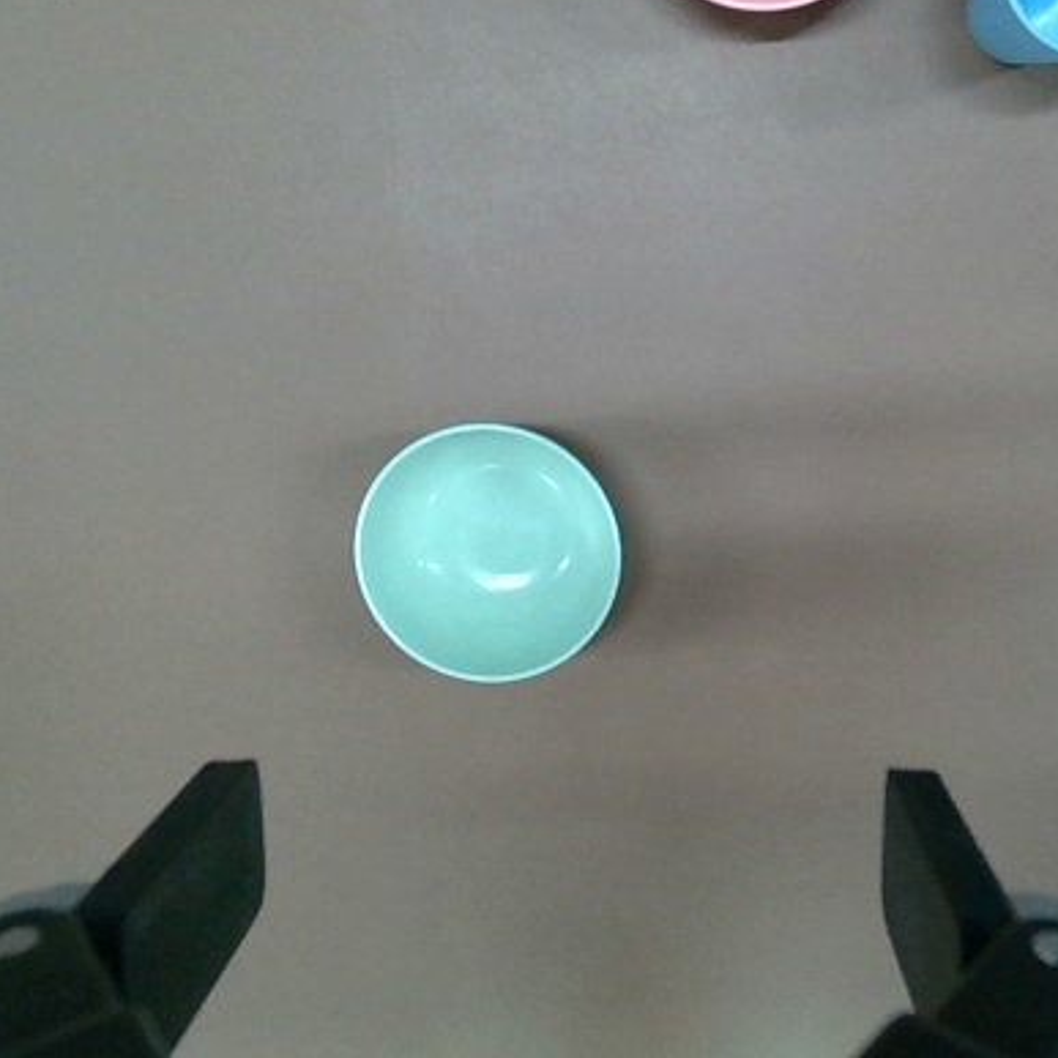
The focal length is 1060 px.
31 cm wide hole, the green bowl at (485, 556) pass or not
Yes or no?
yes
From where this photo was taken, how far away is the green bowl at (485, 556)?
around 57.7 cm
